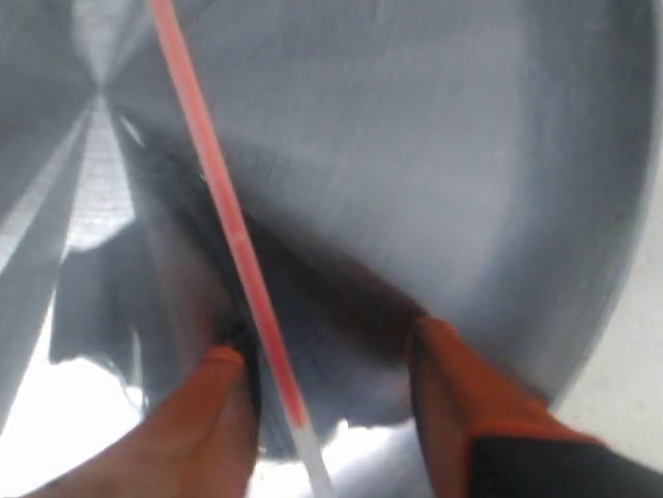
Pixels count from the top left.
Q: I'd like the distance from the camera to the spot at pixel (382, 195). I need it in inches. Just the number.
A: 4.8
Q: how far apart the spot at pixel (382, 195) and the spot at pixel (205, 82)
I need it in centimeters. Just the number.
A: 4.8
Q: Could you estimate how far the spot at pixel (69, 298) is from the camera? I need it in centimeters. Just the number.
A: 11.2
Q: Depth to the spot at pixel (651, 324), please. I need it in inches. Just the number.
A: 5.7
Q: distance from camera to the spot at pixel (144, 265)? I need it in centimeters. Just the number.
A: 11.4
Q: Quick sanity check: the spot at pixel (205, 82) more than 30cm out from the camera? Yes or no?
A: No
